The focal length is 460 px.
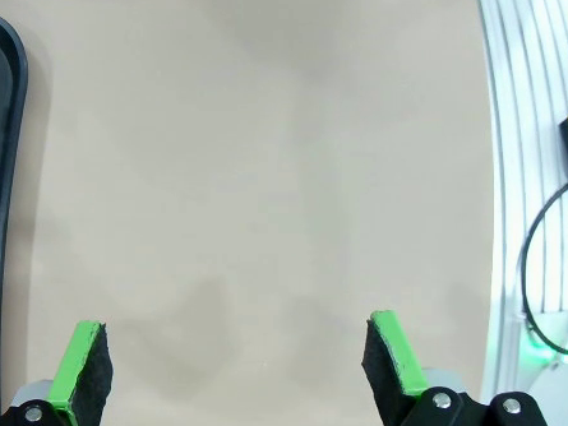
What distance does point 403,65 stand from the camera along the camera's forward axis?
0.295 meters

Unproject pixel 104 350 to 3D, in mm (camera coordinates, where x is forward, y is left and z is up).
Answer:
(127, 53, -42)

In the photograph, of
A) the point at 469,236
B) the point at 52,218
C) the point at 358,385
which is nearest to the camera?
the point at 52,218

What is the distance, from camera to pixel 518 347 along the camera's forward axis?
0.431 meters

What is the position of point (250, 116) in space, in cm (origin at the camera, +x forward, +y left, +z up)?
(27.3, 1.9, 5.8)

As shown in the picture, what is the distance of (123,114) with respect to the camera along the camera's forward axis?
0.260 metres

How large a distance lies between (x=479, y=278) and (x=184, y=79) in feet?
0.747

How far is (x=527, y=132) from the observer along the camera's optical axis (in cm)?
47.3

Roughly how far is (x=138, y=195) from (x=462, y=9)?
0.884ft

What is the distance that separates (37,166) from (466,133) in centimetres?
27.7

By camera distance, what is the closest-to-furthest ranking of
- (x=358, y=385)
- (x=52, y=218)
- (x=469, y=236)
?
(x=52, y=218) < (x=358, y=385) < (x=469, y=236)

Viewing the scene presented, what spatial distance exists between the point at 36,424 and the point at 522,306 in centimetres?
47.3

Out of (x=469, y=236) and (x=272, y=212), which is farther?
(x=469, y=236)

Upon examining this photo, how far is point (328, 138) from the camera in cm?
28.0

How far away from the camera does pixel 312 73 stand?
0.928ft

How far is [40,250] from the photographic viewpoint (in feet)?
0.794

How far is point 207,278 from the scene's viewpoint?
0.846 ft

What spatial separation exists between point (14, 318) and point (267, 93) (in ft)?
0.672

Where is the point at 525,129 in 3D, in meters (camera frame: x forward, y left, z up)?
(0.472, -0.276, 0.092)

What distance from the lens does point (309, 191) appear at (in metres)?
0.274

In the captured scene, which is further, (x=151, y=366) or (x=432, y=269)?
(x=432, y=269)

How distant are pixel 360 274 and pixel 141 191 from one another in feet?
0.453

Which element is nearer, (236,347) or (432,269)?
(236,347)
